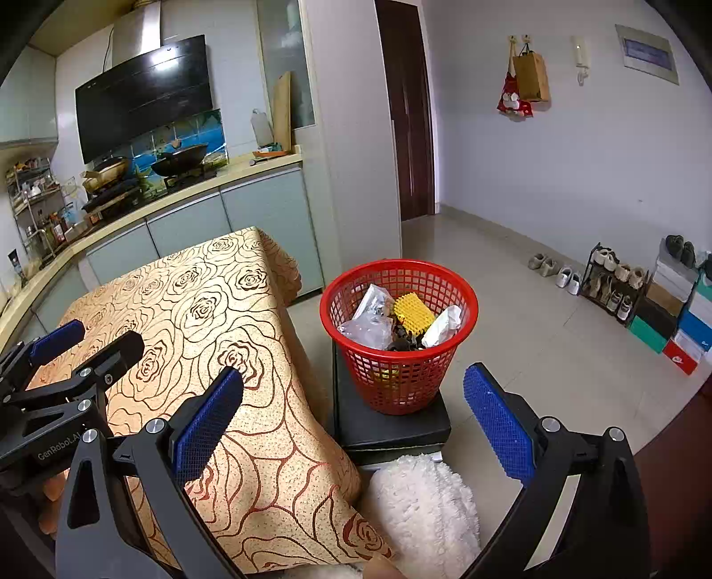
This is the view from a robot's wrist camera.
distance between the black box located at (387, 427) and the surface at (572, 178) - 1760 millimeters
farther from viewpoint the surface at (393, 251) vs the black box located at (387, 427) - the surface at (393, 251)
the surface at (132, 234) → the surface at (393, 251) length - 1208 millimeters
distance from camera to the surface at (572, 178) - 1166 millimeters
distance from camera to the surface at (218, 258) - 521 millimeters
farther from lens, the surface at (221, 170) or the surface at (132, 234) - the surface at (221, 170)
